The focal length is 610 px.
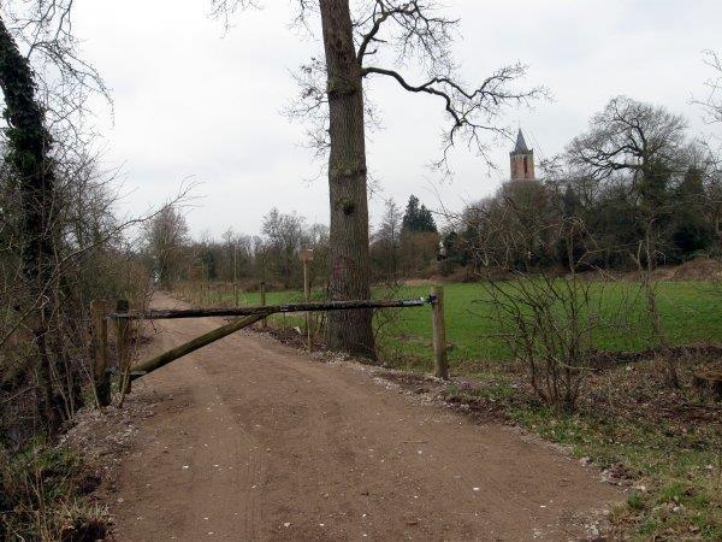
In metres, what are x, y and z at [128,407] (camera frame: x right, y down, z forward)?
(-2.95, 1.73, 7.73)

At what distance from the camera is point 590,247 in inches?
309

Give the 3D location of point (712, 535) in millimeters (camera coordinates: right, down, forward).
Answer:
(2097, 1573, 3633)

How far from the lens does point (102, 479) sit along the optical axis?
17.7 ft

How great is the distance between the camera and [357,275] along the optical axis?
11453 mm

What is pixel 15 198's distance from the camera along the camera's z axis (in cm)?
793

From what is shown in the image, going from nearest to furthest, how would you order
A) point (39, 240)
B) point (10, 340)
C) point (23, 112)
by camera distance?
point (10, 340) → point (39, 240) → point (23, 112)

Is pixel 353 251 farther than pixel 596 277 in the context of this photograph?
Yes

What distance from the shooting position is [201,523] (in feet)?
14.7

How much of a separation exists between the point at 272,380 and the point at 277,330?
850 cm

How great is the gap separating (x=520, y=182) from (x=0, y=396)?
10258mm

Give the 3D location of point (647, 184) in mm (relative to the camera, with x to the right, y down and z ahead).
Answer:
(13963, -4186, 29672)

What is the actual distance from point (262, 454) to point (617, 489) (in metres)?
3.13

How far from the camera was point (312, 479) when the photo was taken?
16.9 feet

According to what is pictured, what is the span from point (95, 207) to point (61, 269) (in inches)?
123

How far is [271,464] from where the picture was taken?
5570mm

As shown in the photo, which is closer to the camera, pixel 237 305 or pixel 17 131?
pixel 17 131

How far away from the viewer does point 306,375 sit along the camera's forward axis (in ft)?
29.7

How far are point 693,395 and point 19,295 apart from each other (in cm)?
1022

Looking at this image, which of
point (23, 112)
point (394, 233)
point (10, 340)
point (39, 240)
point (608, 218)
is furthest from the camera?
point (394, 233)

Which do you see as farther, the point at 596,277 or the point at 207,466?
the point at 596,277

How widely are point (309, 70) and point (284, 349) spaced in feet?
20.1

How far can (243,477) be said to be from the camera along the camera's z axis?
530 centimetres
